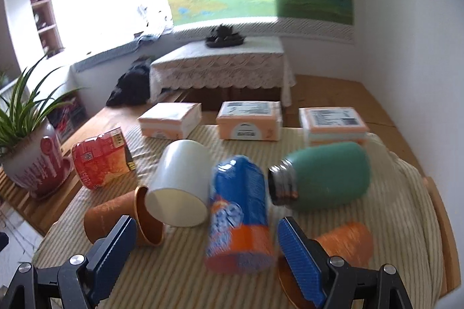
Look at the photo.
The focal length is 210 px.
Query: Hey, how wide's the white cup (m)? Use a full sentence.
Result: Side to side, the width of the white cup is about 0.065m.
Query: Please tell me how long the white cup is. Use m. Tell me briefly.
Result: End to end, the white cup spans about 0.111m.
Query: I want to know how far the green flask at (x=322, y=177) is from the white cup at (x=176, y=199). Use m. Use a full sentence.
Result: Measured in 3D, the distance from the green flask at (x=322, y=177) to the white cup at (x=176, y=199) is 0.159m.
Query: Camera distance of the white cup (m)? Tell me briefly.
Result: The scene depth at the white cup is 0.214m.
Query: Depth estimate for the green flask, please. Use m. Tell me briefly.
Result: Measured from the camera, the green flask is 0.195m away.
